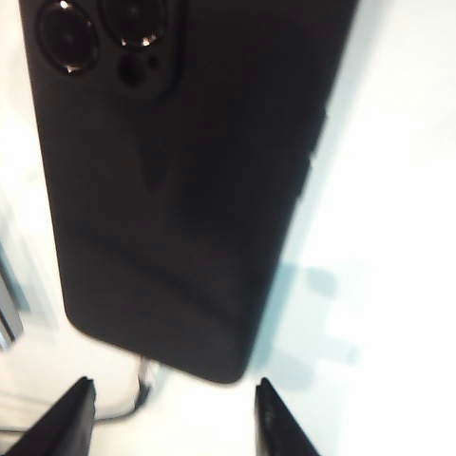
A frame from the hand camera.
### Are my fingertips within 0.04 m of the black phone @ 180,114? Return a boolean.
False

